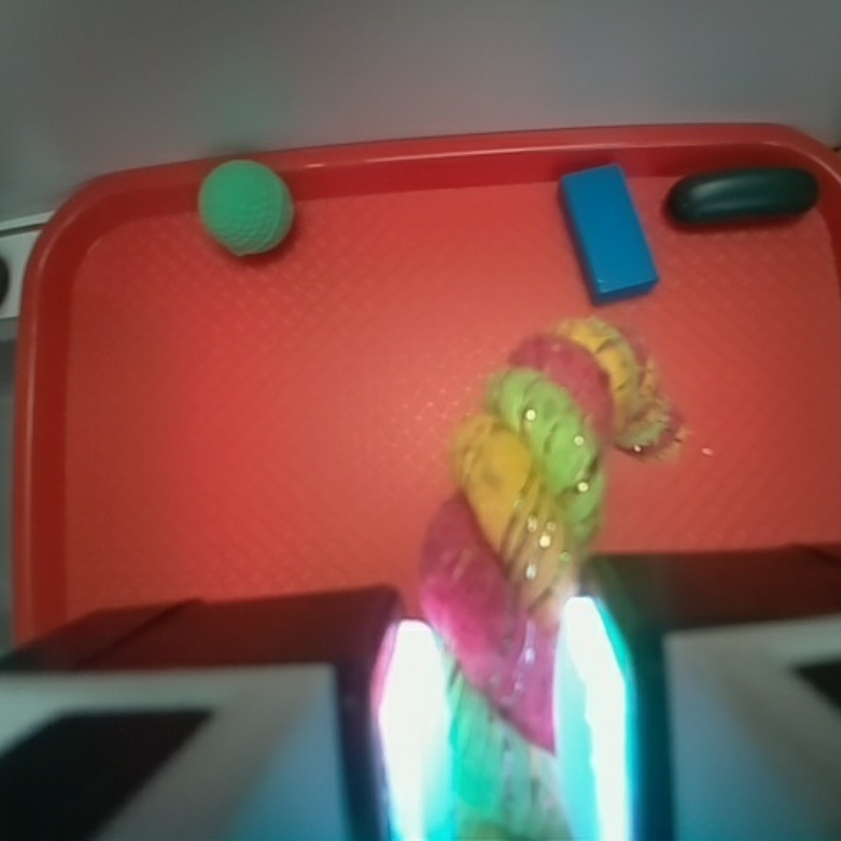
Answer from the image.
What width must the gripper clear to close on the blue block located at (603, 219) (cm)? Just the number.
3.0
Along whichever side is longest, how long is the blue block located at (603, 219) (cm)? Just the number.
6.3
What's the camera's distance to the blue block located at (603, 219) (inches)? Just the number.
10.4
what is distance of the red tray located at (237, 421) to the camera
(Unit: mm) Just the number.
267
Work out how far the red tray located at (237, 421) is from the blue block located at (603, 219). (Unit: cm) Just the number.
19.4
